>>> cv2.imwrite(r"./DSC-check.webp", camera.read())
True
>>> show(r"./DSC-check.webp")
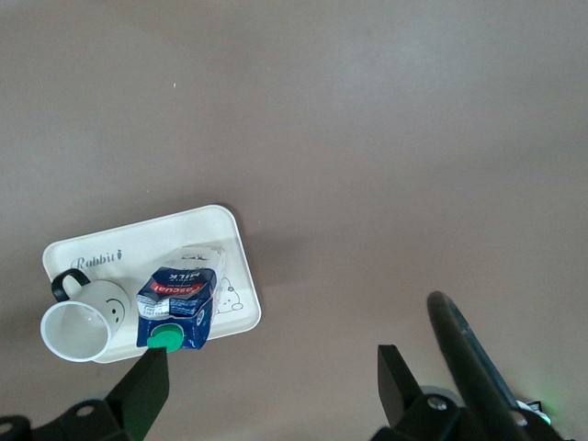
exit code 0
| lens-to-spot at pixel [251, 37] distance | 48.8 cm. |
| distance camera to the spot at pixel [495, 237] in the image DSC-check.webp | 58.3 cm. |
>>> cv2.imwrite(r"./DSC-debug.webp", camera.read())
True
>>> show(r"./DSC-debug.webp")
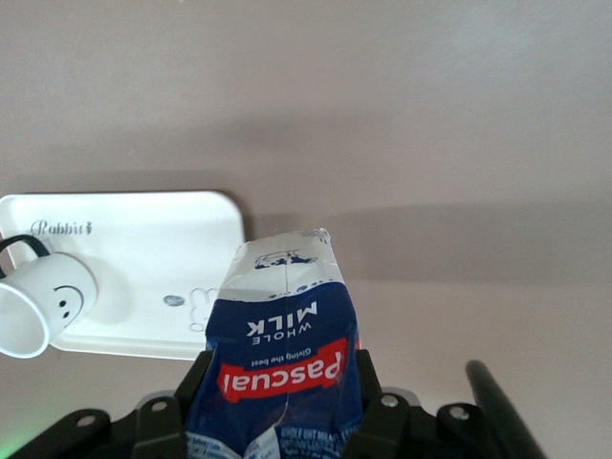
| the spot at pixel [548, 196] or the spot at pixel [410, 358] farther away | The spot at pixel [410, 358]. |
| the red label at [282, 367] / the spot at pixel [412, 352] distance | 33.6 cm. |
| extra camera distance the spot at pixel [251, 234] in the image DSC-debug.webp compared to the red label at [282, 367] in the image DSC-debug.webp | 27.2 cm. |
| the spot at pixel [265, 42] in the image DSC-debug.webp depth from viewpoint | 33.2 cm. |
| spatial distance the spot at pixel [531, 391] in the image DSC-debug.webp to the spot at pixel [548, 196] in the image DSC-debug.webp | 23.6 cm. |
